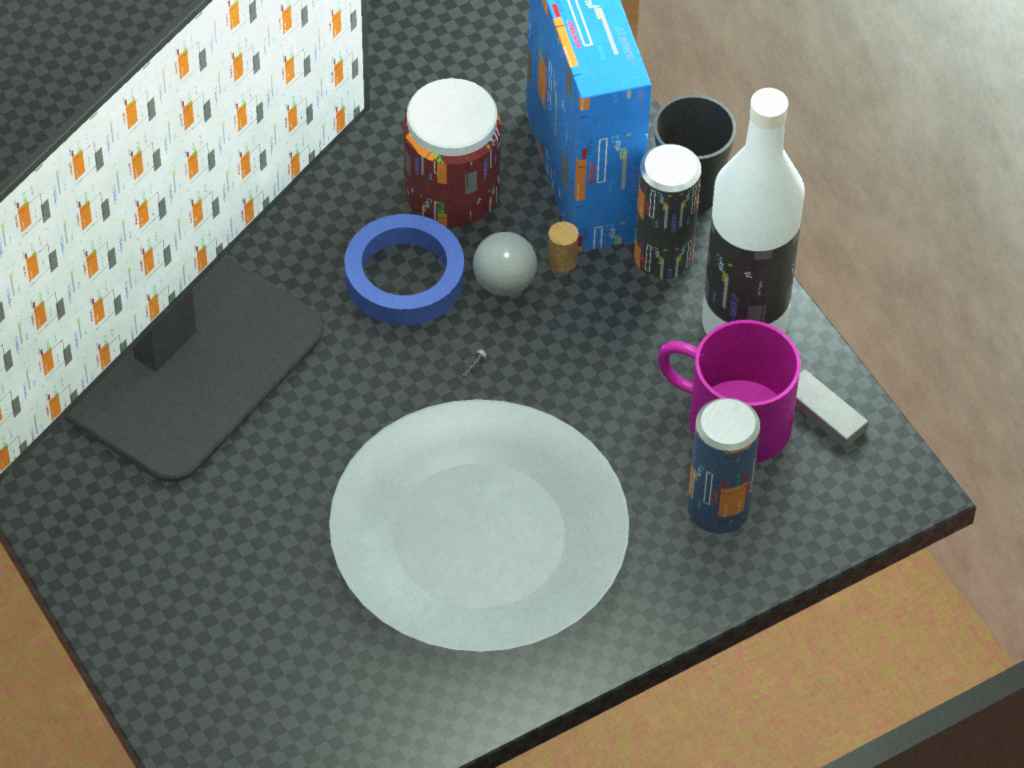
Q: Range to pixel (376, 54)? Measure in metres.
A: Approx. 3.32 meters
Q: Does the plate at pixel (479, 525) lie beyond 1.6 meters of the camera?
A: Yes
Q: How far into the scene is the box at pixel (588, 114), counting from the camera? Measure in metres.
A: Approx. 3.03 meters
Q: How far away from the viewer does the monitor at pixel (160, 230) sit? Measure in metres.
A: Approx. 2.94 meters
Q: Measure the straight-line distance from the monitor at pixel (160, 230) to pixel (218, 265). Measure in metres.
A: Approx. 0.23 meters
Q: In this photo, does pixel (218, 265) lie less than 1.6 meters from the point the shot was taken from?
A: No
